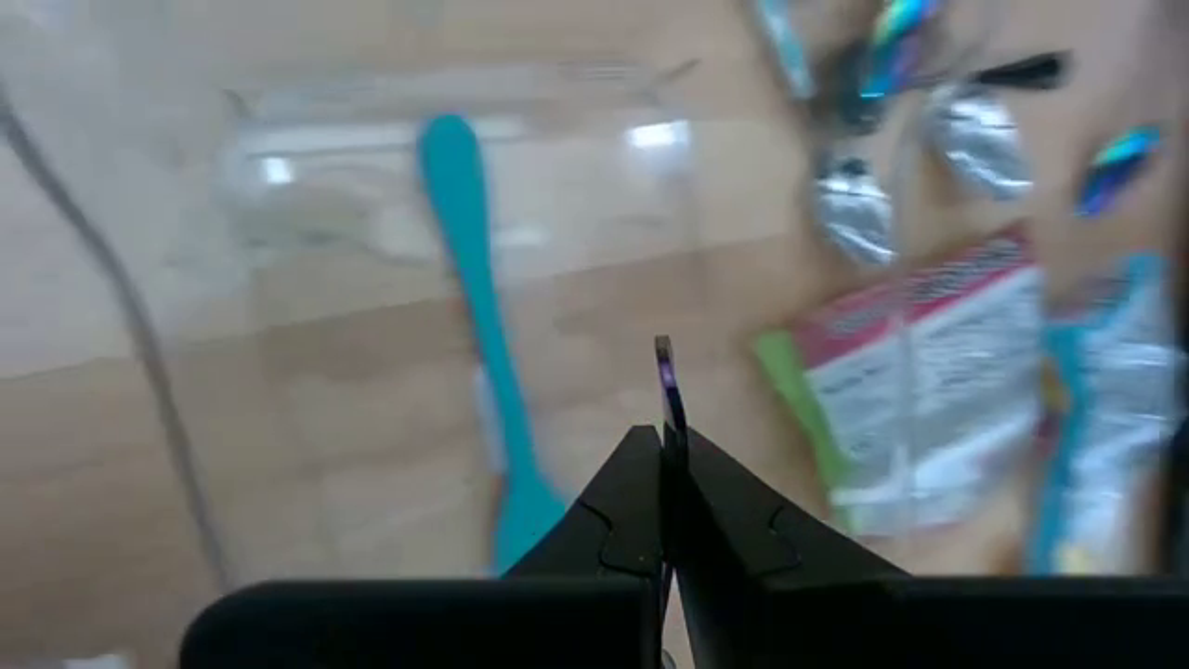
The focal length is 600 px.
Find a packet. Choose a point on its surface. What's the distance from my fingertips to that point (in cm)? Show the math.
Where the fingertips would meet: pixel (655, 446), depth ~ 11.0 cm
Packet: pixel (831, 355), depth ~ 23.8 cm
Ahead = object depth - fingertip depth = 23.8 - 11.0 = 12.8 cm
Right of the fingertips ~ 8.2 cm
Down from the fingertips ~ -1.3 cm
Distance = sqrt(ahead**2 + right**2 + down**2) = sqrt(12.8**2 + 8.2**2 + (-1.3)**2) = 15.3 cm
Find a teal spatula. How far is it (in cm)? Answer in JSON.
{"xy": [448, 147], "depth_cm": 18.4}
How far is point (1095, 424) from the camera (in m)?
0.263
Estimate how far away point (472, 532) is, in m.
0.207
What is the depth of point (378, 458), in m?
0.190
